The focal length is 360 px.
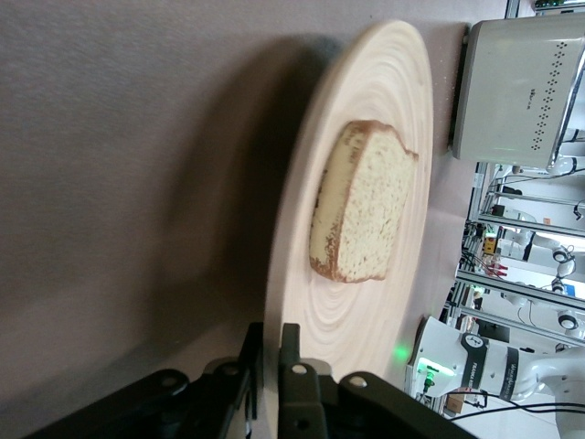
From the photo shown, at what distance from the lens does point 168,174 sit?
0.139 metres

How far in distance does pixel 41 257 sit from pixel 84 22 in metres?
0.070

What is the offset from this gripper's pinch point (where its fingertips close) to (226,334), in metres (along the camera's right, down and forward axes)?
(-0.027, -0.003, 0.025)

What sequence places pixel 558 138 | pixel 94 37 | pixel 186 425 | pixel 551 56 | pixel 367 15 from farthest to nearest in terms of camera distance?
pixel 558 138 > pixel 551 56 > pixel 367 15 > pixel 94 37 > pixel 186 425

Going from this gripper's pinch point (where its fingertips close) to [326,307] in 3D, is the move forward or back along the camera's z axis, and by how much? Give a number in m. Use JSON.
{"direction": "forward", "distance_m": 0.094}

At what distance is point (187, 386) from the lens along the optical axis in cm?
11.3

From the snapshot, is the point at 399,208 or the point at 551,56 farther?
the point at 551,56

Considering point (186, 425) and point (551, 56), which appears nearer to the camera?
point (186, 425)

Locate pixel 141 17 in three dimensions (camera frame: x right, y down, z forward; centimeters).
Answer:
(-5.1, -6.8, 11.7)

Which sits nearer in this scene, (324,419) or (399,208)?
(324,419)

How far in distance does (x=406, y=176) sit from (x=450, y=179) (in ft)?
1.992

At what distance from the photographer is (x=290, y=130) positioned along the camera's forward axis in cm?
20.6

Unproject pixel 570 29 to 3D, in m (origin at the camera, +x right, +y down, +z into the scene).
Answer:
(0.417, -0.293, 0.535)

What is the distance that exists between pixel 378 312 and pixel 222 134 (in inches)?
9.99

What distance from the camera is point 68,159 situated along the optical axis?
10.6 cm

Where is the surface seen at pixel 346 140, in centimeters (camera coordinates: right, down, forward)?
(2.8, -4.6, 19.6)

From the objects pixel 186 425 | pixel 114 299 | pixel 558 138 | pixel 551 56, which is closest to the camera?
pixel 186 425

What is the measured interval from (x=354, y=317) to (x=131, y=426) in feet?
0.760

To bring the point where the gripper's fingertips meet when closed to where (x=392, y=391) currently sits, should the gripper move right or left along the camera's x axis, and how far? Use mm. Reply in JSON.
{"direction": "right", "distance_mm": 39}

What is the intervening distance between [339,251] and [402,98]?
0.149m

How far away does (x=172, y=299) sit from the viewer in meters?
0.152

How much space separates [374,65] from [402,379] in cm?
74.5

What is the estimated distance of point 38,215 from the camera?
4.02 inches

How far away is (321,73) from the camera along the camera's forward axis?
0.733 feet

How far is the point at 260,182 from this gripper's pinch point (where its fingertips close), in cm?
8.8

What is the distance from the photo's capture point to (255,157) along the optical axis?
18.3 cm

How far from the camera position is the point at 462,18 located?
0.576 meters
